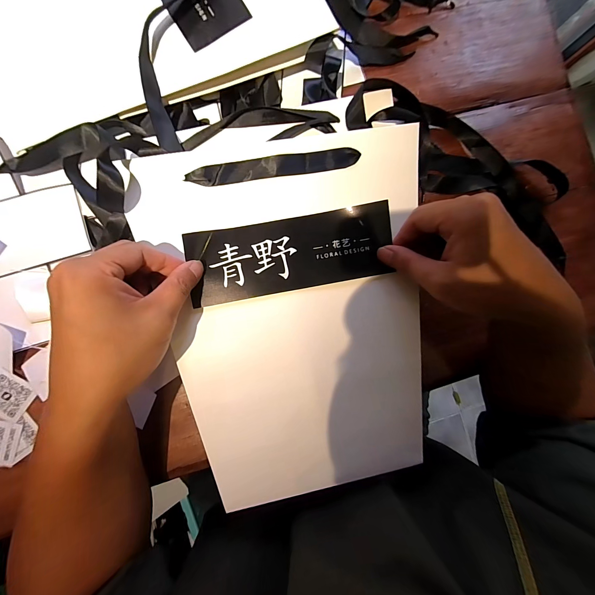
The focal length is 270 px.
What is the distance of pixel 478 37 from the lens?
35.0 cm

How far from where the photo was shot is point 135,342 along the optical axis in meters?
0.188

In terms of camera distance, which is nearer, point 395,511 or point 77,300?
point 77,300

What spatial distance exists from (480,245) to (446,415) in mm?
1231

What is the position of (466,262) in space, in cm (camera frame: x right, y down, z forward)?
(13.0, -2.7, 20.8)

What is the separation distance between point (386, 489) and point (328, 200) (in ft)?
1.020

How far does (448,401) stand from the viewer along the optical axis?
46.69 inches

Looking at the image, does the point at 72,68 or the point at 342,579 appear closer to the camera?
the point at 342,579

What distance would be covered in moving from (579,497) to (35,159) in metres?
0.585

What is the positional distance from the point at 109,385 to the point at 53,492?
3.79 inches

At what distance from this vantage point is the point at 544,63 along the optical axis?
357 millimetres

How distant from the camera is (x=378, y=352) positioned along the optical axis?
0.940 feet

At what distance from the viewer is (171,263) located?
0.233m

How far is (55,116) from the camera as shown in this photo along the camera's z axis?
269 mm

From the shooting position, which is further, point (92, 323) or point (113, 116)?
point (113, 116)

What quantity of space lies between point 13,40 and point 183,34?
15.8 centimetres

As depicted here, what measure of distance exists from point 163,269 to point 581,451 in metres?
0.424

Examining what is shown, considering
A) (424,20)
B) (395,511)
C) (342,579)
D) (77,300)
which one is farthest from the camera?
(424,20)

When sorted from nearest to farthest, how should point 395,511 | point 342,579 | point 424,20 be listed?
point 342,579 → point 395,511 → point 424,20

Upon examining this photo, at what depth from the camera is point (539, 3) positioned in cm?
36.1

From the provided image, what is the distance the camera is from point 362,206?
257mm

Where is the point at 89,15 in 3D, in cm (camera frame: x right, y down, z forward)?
(-20.2, -27.4, 26.3)

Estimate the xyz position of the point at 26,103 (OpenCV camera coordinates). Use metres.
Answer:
(-0.263, -0.189, 0.263)
